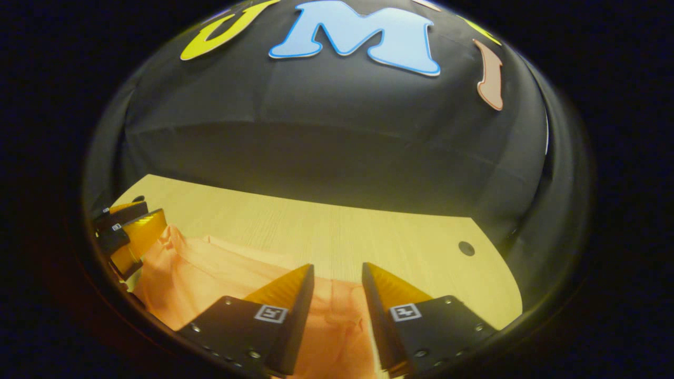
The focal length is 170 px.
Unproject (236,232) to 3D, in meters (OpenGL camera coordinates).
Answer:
(-0.172, -0.075, -0.241)

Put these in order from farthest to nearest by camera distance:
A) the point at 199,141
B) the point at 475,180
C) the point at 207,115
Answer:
the point at 475,180 → the point at 199,141 → the point at 207,115

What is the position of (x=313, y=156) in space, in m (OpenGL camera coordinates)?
(-0.046, 0.083, -0.315)

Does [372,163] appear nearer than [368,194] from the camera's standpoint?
Yes

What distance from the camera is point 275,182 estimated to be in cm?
34.3

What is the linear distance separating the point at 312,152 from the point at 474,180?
426mm

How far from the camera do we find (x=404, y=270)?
23.3 centimetres

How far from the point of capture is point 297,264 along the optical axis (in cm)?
21.9

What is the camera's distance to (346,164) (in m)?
0.326

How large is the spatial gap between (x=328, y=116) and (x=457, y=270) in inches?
16.19

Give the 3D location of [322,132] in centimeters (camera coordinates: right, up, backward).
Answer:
(-2.8, 12.7, -29.2)

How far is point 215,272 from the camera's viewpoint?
158 millimetres

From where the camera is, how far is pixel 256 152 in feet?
1.001

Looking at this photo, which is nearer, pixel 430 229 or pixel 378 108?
pixel 378 108

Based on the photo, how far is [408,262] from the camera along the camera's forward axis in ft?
0.814

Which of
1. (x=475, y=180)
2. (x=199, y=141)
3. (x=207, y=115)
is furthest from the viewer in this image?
(x=475, y=180)

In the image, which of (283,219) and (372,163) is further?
(372,163)

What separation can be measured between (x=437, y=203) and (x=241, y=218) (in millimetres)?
454

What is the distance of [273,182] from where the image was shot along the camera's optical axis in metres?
0.343

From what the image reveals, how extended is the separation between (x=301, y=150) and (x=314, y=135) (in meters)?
0.043

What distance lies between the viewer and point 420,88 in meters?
0.238

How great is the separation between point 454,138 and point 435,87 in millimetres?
136

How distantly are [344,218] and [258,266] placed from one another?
7.60 inches
